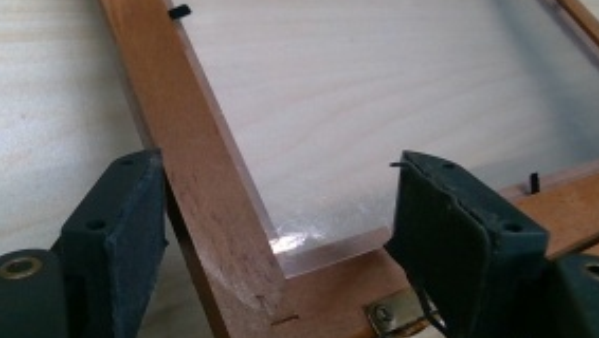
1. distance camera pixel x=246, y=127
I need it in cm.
approx. 16.2 centimeters
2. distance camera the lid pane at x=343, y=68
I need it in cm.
approx. 19.9 centimeters
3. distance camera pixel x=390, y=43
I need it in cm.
approx. 22.3 centimeters
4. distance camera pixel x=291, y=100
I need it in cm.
approx. 17.7 centimeters
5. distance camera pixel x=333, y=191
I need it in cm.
approx. 17.1 centimeters
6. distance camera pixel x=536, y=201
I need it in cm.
approx. 15.1 centimeters
